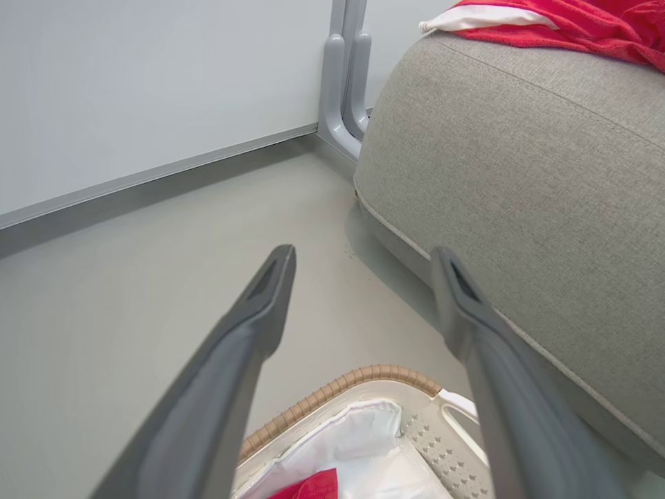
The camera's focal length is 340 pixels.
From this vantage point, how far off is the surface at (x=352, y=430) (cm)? ~30.7 cm
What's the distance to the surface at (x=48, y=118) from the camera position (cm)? ~41.1 cm
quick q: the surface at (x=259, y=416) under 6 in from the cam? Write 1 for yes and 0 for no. 0
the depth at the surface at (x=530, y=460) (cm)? ~6.0 cm
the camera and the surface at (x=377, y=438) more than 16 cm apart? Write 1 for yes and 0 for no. 1
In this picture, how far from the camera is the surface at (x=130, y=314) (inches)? ~17.5 in
